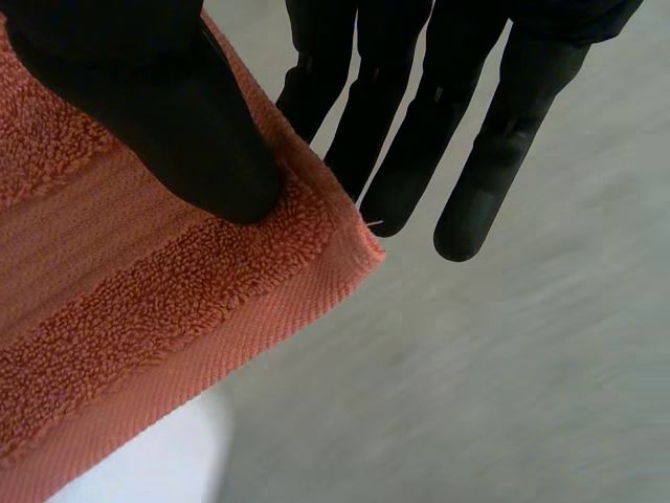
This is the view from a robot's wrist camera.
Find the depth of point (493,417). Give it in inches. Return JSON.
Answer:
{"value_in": 26}
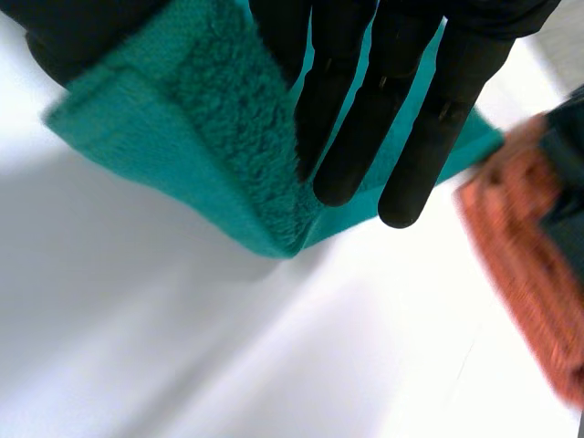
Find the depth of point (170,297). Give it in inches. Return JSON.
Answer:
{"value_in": 6}
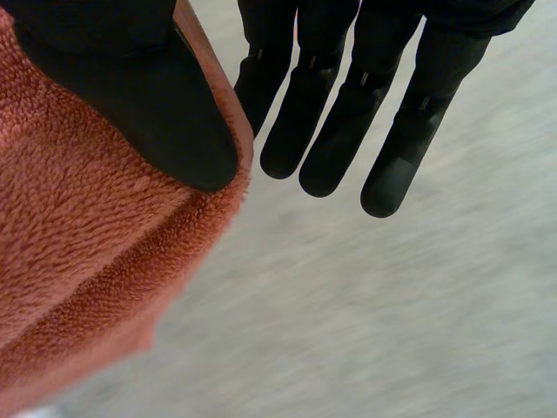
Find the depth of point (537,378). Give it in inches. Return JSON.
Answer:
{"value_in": 17}
